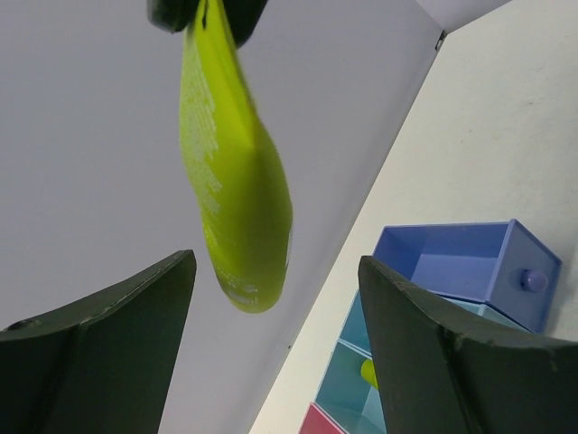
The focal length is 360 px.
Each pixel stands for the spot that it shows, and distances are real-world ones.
The vector from point (326,150) to point (394,324) has a length of 0.571 meters.
Looking through the camera, point (66,107) is about 0.482 meters away.
From where the picture was taken, point (82,250) is about 0.504 meters away.
Relative to the camera, point (556,164) sits at a depth of 0.363 meters.
Along the camera's viewing axis, point (431,388) is 0.074 meters out.
The distance from the camera to point (394,324) is 0.099 meters.
